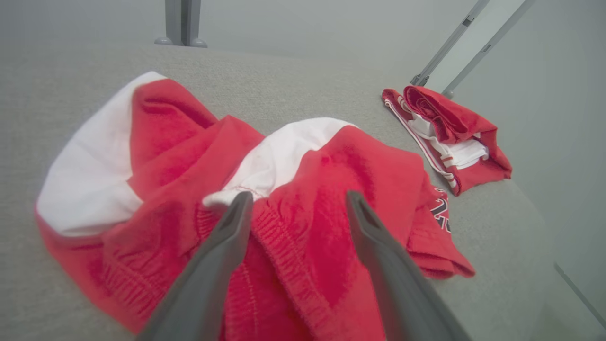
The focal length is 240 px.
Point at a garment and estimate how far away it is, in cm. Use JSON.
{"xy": [453, 134], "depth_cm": 30.0}
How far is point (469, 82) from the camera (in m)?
0.941
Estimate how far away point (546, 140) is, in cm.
78.0
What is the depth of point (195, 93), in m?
0.221
